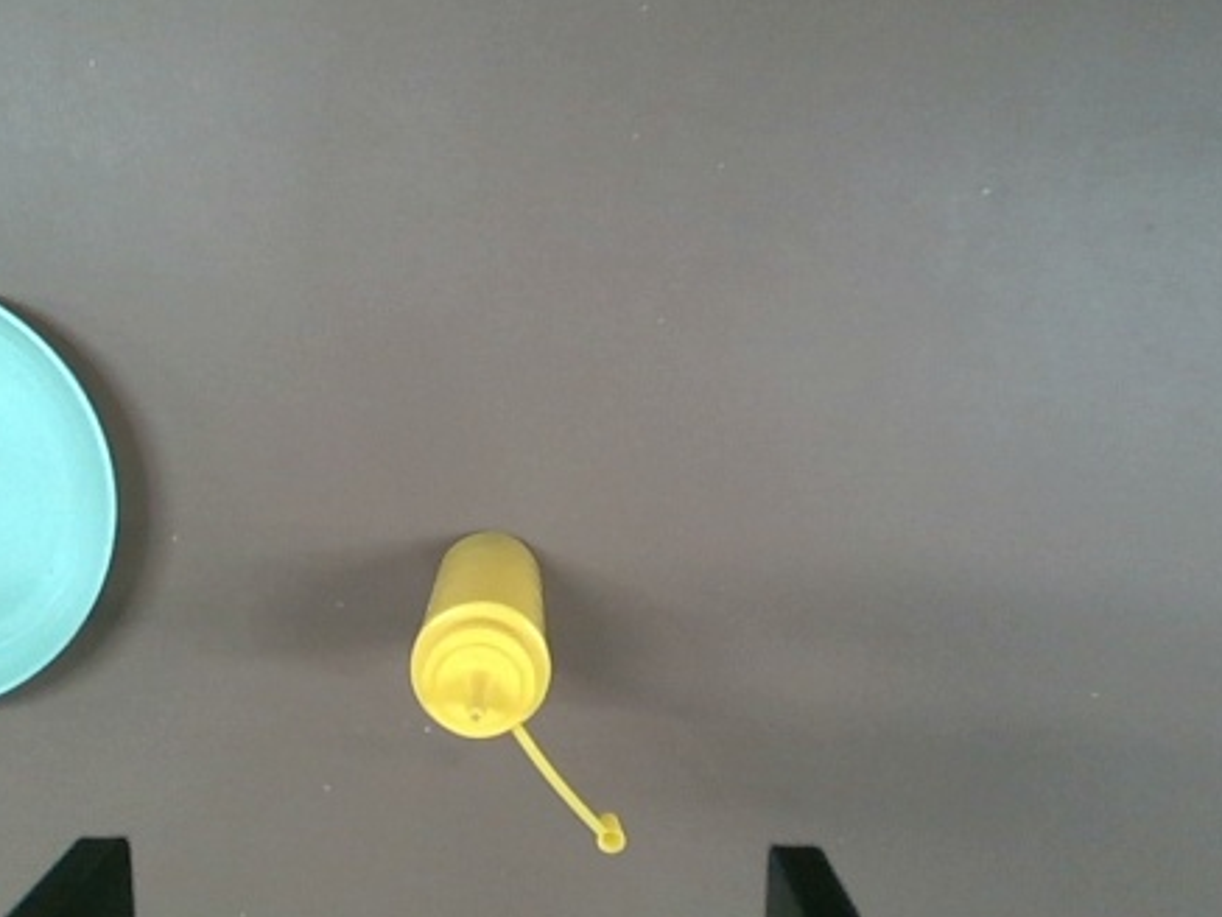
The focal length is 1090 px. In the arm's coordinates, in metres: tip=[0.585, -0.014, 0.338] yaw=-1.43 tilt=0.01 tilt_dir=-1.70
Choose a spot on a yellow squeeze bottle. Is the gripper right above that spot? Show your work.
Yellow squeeze bottle: pixel (482, 666)
Spot straight below the gripper: (490, 517)
Offset right in the image ≈ -0.001 m
Offset up in the image ≈ -0.026 m
Image right, in the arm's axes = (cos(yaw), sin(yaw)) = (cos(-1.43), sin(-1.43)) = (0.140, -0.990)
Image up, in the arm's axes = (-sin(yaw), cos(yaw)) = (0.990, 0.140)
Move = offset right * image right + offset up * image up = -0.001 * (0.140, -0.990) + (-0.026) * (0.990, 0.140) = (-0.026, -0.003) m
New position = tip + move = (0.585, -0.014) + (-0.026, -0.003) = (0.559, -0.017) m
Distance to move = sqrt((-0.026)^2 + (-0.003)^2) = 0.026 m
Lined up (within 0.02 m)? 0.026 >= 0.02, so no
